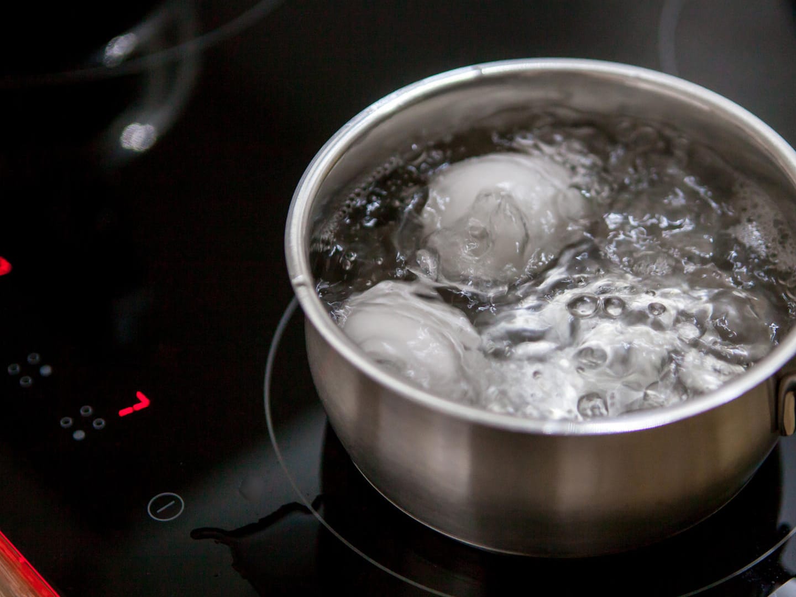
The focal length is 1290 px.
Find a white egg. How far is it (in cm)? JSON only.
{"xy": [500, 219], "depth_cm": 43.1}
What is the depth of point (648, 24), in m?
0.57
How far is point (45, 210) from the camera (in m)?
0.48
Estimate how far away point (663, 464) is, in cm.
34.7
